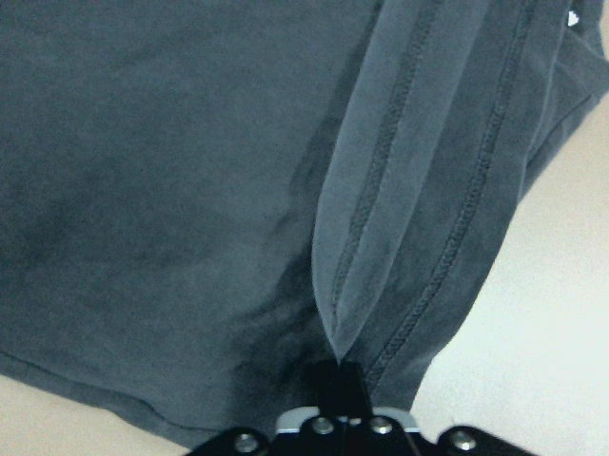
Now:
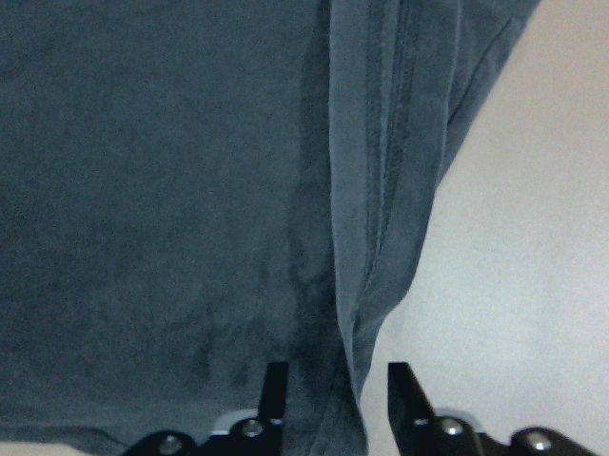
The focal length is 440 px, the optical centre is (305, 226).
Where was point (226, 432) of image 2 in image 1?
on the gripper
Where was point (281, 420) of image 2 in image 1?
on the gripper
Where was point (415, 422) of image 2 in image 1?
on the gripper
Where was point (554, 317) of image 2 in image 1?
out of view
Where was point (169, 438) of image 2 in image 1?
on the gripper
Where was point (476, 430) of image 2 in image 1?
on the gripper
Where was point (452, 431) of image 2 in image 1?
on the gripper
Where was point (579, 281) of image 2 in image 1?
out of view
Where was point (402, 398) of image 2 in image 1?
on the gripper
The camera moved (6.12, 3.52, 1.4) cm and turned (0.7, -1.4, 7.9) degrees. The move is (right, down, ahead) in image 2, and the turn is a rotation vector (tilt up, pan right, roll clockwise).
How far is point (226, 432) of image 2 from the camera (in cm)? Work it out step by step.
In image 1: it moves with the camera, so can't triangulate
Depth by eye: about 11.5 cm
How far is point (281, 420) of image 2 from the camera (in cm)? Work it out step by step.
In image 1: it moves with the camera, so can't triangulate
Depth by eye: about 11.6 cm
